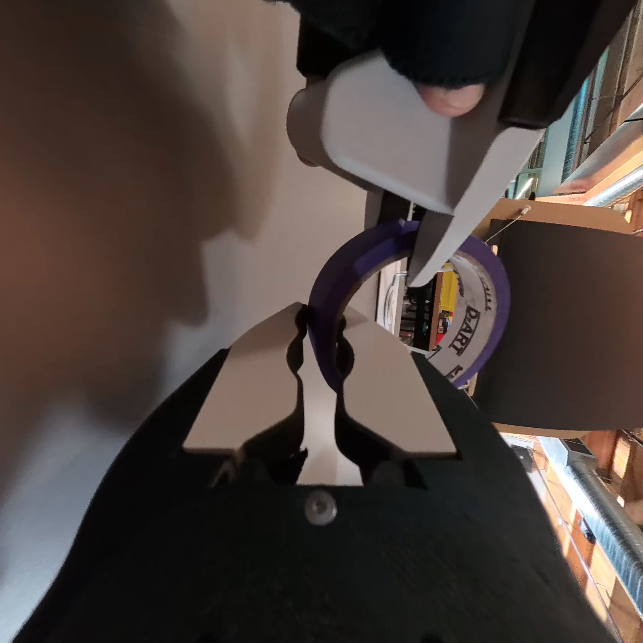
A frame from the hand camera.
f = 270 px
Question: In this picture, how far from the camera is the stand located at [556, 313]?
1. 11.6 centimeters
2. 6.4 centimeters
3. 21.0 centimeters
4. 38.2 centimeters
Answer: 4. 38.2 centimeters

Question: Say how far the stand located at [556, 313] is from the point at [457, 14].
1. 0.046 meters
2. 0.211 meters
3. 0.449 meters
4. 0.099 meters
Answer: 3. 0.449 meters

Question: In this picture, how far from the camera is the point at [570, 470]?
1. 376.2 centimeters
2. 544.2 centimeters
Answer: 1. 376.2 centimeters

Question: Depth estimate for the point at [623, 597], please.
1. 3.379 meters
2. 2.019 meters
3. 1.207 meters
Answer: 1. 3.379 meters

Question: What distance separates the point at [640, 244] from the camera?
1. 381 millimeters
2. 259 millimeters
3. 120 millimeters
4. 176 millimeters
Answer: 1. 381 millimeters

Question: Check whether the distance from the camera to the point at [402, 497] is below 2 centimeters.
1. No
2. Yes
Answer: 1. No

